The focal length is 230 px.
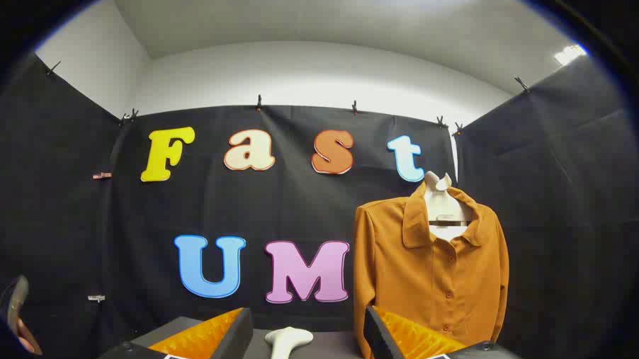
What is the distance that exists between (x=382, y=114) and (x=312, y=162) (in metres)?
0.547

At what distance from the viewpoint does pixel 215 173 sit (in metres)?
0.977

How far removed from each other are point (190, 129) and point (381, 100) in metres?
1.086

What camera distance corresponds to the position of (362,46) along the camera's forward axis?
1.522 metres

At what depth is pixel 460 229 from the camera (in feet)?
1.494

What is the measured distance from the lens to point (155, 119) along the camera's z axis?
1.012 metres

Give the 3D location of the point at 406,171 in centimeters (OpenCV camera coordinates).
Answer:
(45.1, -6.2, 114.6)

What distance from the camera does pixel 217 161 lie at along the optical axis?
0.997 meters

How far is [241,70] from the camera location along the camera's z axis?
1264 millimetres

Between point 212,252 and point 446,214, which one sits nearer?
point 446,214

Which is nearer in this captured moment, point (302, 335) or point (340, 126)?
point (302, 335)

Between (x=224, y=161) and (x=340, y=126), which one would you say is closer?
(x=224, y=161)

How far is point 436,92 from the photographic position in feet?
4.744

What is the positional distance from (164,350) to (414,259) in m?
0.471

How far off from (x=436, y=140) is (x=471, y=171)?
300mm

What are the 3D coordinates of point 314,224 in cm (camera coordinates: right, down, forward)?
(-2.0, 22.4, 98.8)

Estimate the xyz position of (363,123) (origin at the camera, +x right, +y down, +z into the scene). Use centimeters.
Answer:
(23.5, -34.9, 120.1)

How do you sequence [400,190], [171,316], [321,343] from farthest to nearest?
1. [400,190]
2. [171,316]
3. [321,343]

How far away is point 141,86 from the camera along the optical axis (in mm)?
1165

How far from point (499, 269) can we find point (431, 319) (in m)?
0.241

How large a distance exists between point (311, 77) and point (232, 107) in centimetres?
52.2

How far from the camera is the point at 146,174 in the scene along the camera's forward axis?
2.971 ft

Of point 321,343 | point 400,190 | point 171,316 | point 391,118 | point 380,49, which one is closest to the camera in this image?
point 321,343
